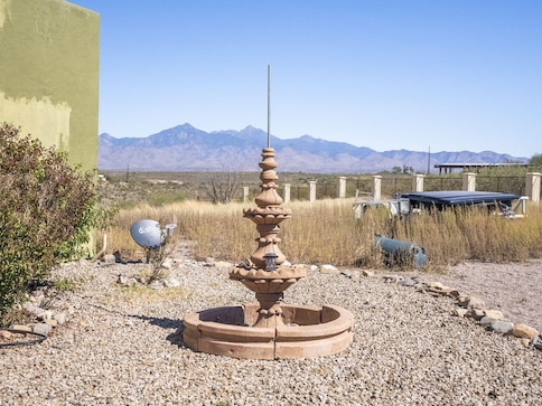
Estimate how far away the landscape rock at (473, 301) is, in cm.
841.0
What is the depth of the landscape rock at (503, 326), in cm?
682.4
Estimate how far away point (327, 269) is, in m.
11.090
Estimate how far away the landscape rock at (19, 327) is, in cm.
622.7
